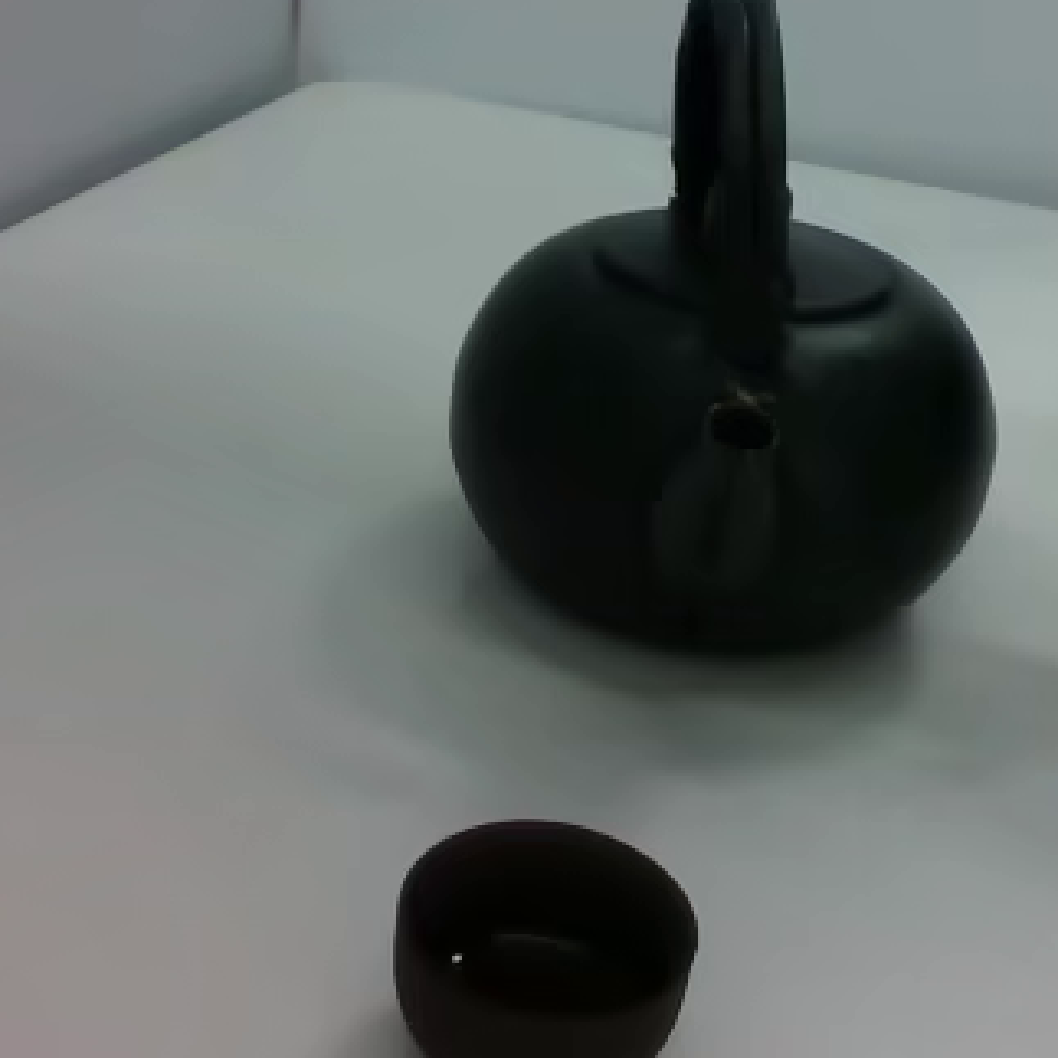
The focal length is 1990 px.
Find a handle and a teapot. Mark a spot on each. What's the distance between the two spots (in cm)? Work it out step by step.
Handle: pixel (728, 80), depth ≈ 42.4 cm
Teapot: pixel (722, 417), depth ≈ 42.8 cm
Offset in the image plane ≈ 7.2 cm
Depth offset = 42.8 - 42.4 = 0.4 cm
Total distance = √(offset in the image plane² + depth offset²) = √(7.2² + 0.4²) = 7.2 cm
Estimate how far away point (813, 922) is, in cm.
39.0
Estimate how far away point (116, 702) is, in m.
0.437
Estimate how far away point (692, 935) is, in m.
0.338
